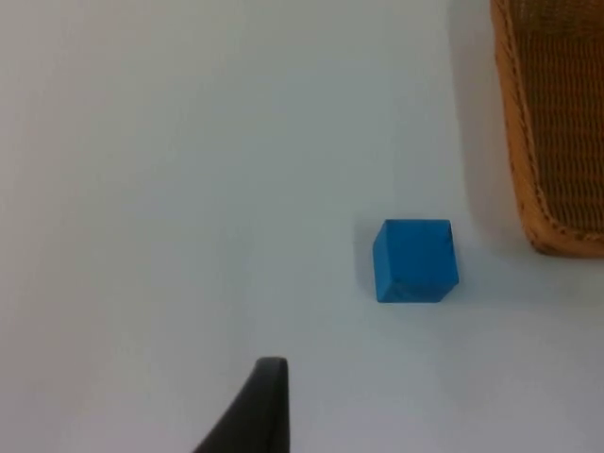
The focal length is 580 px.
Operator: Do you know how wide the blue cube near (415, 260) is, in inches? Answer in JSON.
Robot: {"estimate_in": 2.5}
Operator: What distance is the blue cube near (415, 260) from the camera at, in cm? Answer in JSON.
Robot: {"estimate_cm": 41.0}
